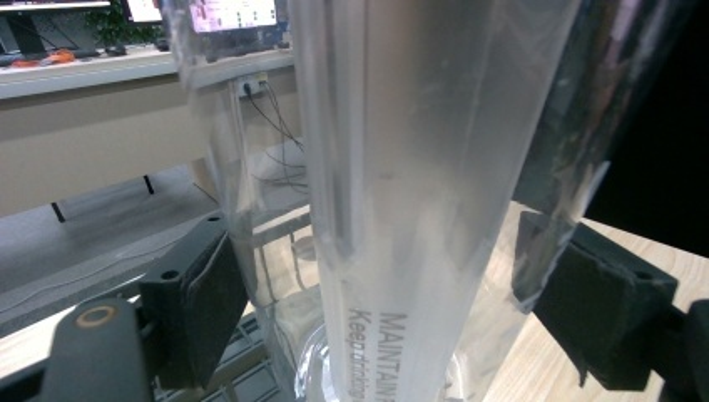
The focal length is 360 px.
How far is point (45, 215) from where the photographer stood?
1834 mm

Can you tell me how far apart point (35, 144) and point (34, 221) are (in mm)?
856

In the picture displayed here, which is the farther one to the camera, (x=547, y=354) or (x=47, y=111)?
(x=47, y=111)

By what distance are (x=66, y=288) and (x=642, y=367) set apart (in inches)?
68.58

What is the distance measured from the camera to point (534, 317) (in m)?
0.303

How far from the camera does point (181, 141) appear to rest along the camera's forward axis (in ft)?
4.899

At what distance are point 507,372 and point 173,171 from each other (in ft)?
7.778

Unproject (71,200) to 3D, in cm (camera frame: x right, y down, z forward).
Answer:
(-155.2, -0.6, 196.9)

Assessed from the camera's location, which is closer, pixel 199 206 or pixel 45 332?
pixel 45 332

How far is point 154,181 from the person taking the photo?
2.138 m

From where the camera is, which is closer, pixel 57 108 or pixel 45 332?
pixel 45 332

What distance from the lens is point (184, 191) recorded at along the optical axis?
2008 millimetres

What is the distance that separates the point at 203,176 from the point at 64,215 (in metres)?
0.716

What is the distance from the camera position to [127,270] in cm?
143.6

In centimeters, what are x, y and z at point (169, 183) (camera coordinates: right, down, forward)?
(-108.1, -10.5, 211.4)

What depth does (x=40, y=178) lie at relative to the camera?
122.5 centimetres

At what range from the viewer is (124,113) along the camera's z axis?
1.316 meters
